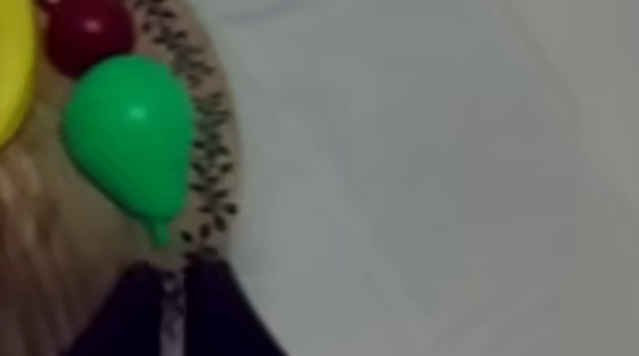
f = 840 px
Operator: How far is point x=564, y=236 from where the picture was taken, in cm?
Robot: approx. 52.2 cm
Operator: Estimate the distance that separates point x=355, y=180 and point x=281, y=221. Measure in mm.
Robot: approx. 52 mm
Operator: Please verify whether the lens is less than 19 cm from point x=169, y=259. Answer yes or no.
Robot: no
